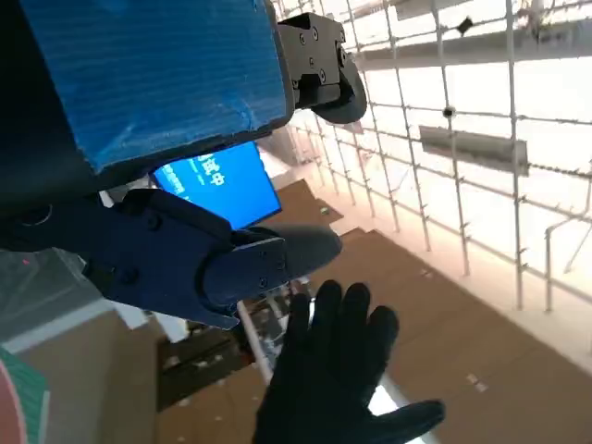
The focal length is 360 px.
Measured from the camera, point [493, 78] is 2.66 metres away.
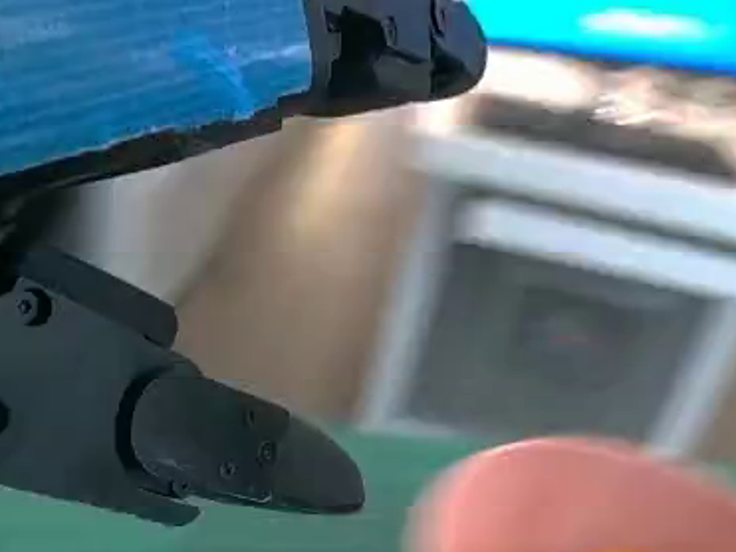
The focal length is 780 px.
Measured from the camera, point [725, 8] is 1.09 metres away.
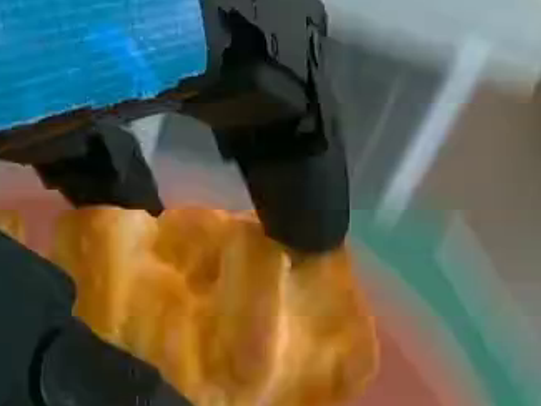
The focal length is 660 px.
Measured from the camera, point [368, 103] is 1.31 metres away.
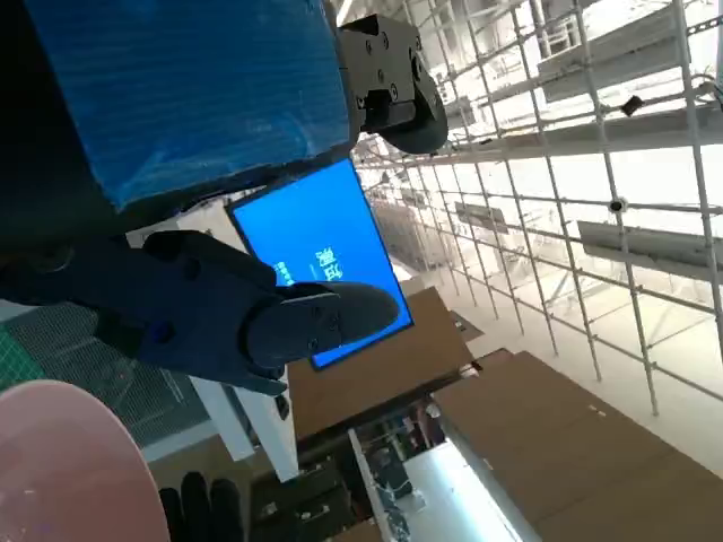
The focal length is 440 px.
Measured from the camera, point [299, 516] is 2.96 metres away.
